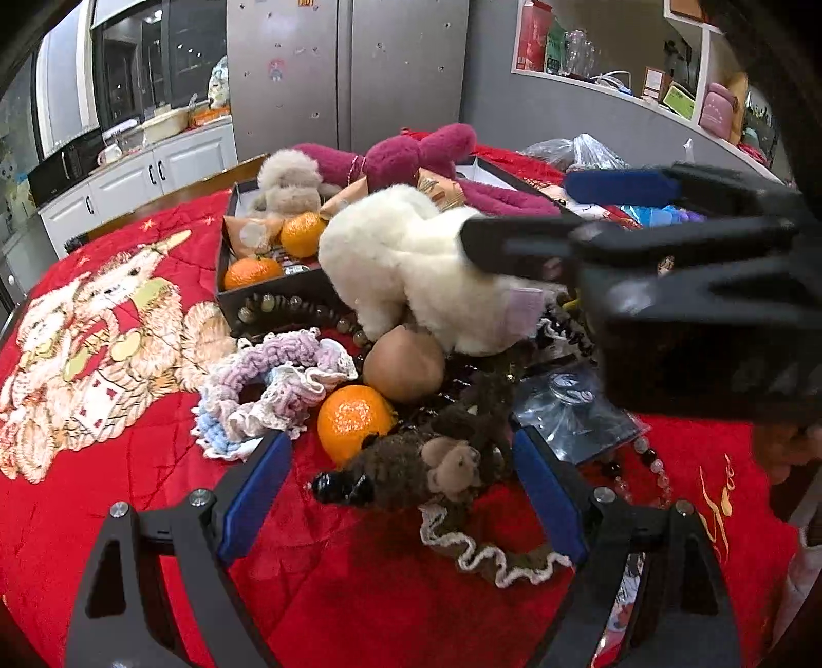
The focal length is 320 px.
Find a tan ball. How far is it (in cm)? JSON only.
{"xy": [405, 365], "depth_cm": 13.3}
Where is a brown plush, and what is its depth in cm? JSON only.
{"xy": [411, 468], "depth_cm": 9.6}
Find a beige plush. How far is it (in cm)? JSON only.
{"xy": [290, 185], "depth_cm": 22.8}
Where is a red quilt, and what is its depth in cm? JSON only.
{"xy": [153, 487], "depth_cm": 11.4}
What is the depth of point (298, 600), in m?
0.092
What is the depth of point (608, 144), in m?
0.594
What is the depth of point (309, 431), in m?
0.146
